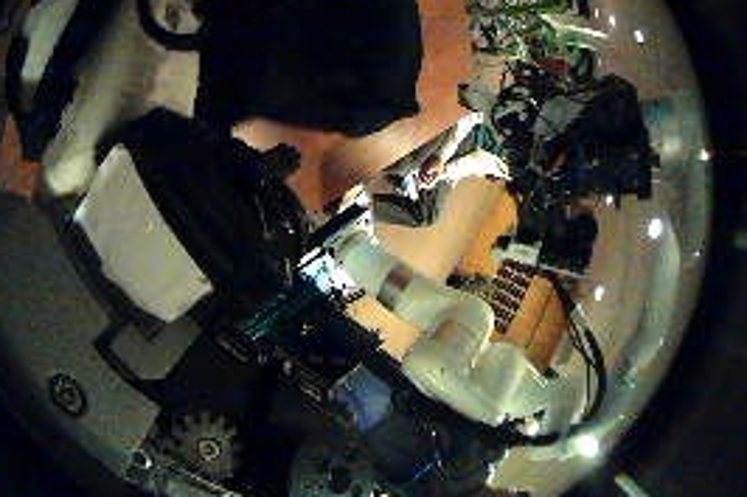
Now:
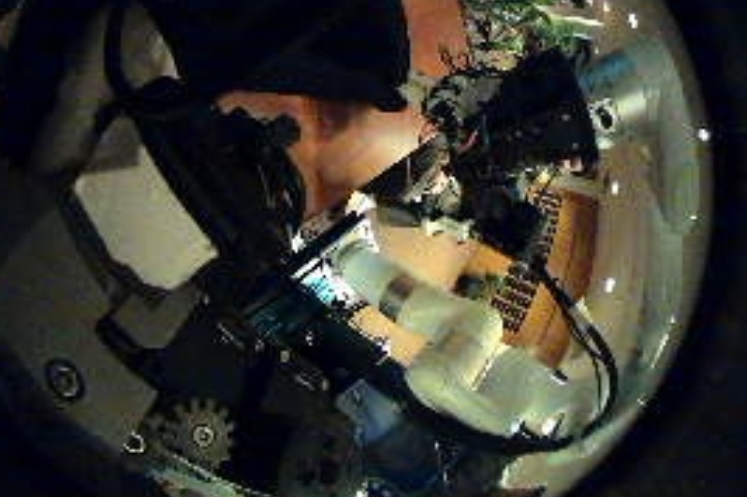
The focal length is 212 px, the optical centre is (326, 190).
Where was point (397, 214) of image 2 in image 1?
[394, 211]
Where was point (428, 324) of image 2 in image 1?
[424, 315]
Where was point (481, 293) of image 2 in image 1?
[472, 292]
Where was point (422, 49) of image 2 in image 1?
[433, 51]
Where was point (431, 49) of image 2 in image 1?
[441, 50]
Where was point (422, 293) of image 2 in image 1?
[418, 285]
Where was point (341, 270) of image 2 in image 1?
[341, 260]
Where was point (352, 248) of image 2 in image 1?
[353, 239]
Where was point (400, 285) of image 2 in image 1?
[397, 276]
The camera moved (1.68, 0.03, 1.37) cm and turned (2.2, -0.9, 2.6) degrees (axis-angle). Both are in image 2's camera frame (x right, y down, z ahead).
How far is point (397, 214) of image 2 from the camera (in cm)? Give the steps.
Match in image 1: (394, 211)
Lens distortion: small
Without the rotation = (394, 211) rotated by (-2.2, 0.9, -2.6) degrees = (399, 216)
Disparity in x = 399 - 397 = 2 px, too small to triangulate
Estimated depth ≈ 119.7 cm
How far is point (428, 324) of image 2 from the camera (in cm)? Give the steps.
Match in image 1: (424, 315)
Lens distortion: too large to triangulate
Estimated depth ≈ 27.1 cm
